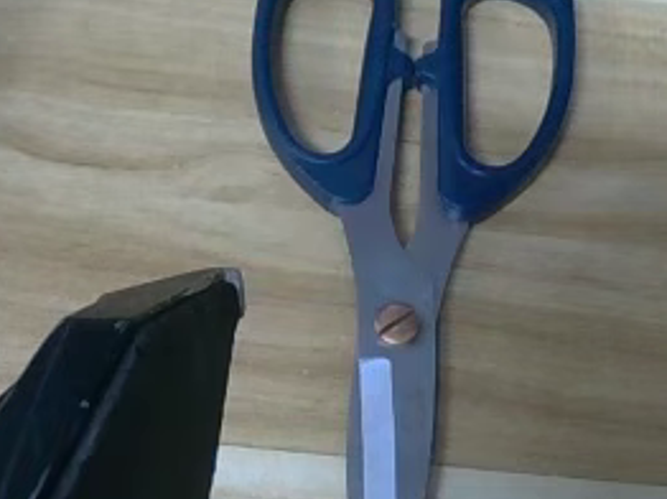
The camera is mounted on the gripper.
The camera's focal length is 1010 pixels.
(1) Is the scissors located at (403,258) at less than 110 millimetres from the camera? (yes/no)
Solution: No
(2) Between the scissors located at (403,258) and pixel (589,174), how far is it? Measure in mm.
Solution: 55 millimetres
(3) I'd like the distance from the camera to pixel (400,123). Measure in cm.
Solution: 25 centimetres
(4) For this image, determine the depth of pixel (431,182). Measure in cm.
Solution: 24 centimetres
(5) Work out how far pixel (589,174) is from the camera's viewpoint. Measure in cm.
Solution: 25 centimetres
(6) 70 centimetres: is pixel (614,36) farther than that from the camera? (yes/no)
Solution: No
